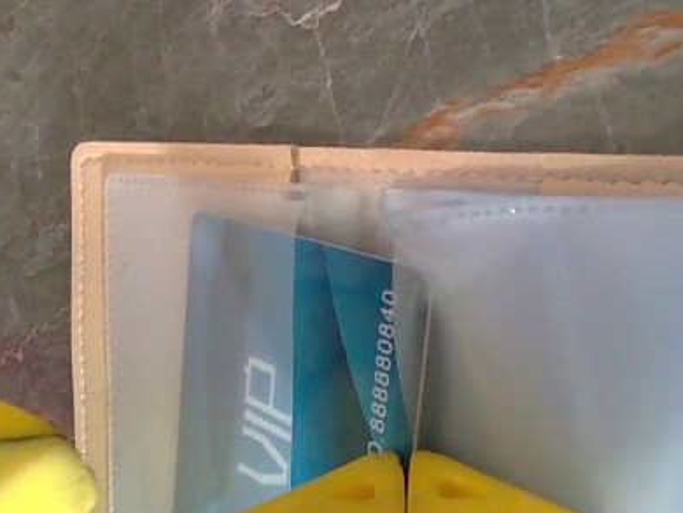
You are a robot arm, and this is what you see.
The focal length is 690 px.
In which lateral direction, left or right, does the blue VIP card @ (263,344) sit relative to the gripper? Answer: Left.
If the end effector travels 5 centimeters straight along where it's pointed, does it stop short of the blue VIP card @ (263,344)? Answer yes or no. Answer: No.
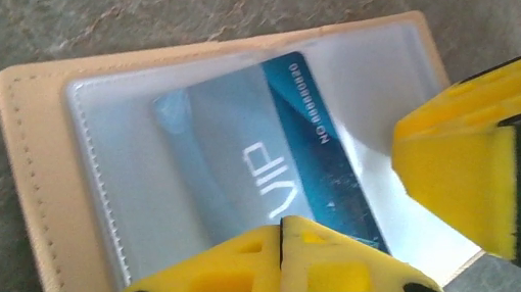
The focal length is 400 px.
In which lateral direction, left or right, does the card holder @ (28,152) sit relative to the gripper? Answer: Left.
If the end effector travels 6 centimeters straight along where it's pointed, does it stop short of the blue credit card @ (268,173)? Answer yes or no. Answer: No.
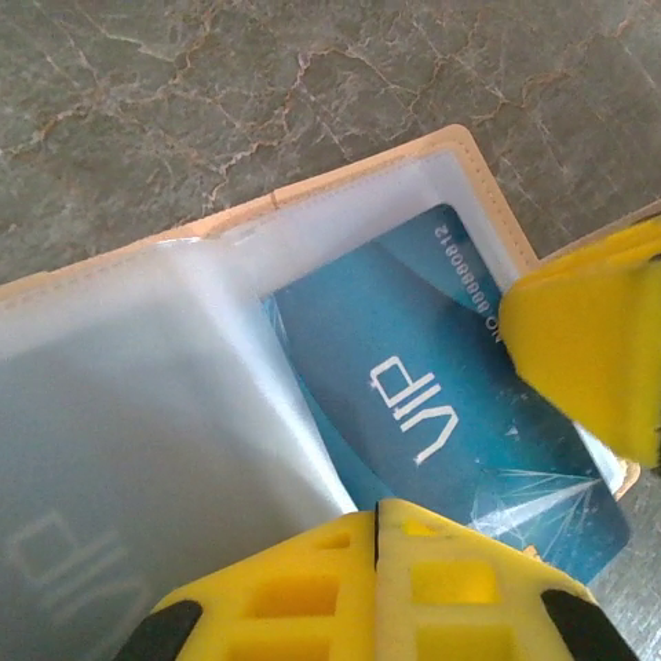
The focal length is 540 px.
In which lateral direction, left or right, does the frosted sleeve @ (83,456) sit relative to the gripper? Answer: Left.
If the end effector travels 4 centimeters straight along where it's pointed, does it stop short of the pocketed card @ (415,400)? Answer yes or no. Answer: No.
